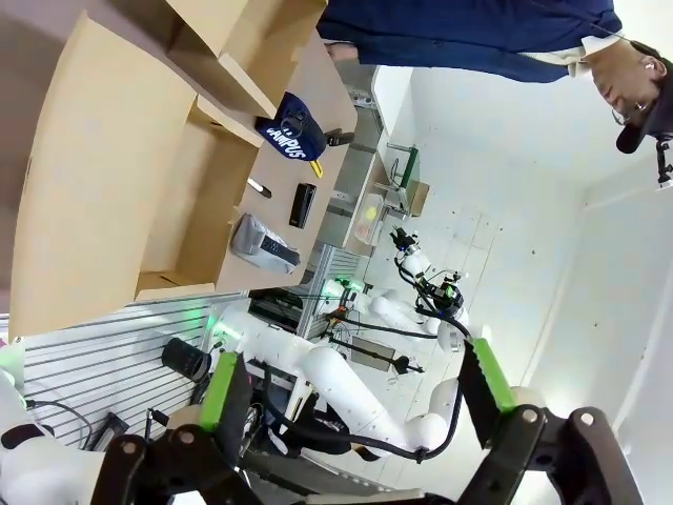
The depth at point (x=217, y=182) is fifty-seven centimetres.
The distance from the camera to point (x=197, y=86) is forty-seven centimetres.
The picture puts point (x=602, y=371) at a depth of two hundred fourteen centimetres.
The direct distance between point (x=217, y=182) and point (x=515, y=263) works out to three hundred fifty-five centimetres.
